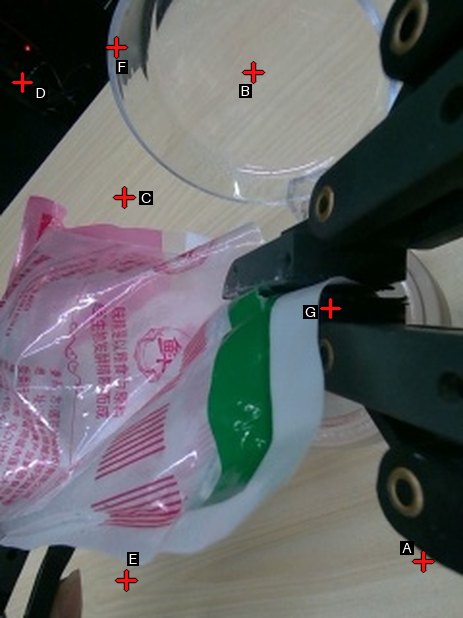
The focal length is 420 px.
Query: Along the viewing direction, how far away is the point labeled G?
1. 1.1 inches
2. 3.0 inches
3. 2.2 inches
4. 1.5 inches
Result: 2
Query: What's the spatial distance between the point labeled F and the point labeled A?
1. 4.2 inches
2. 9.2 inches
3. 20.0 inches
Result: 2
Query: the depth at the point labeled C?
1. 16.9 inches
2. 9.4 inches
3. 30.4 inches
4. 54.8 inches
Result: 1
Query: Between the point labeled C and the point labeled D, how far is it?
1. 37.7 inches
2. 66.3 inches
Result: 2
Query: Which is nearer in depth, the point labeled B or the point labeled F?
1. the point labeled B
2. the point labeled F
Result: 2
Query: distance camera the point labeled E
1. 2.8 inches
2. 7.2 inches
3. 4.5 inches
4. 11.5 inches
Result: 4
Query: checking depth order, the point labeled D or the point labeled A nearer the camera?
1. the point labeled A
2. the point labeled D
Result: 1
